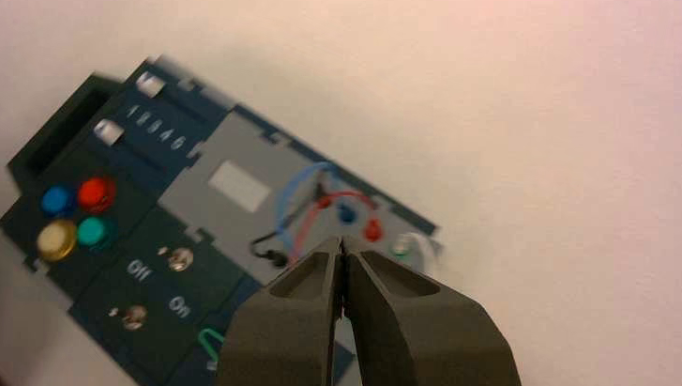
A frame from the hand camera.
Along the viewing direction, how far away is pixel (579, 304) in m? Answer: 0.360 metres.
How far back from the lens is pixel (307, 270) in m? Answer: 0.105 metres.
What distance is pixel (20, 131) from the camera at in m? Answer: 0.452 metres.
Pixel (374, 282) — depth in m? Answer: 0.096 metres.
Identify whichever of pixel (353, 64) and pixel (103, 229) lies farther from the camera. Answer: Pixel (353, 64).
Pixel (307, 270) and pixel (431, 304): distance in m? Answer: 0.035 metres.
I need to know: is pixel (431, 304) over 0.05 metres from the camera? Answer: Yes.
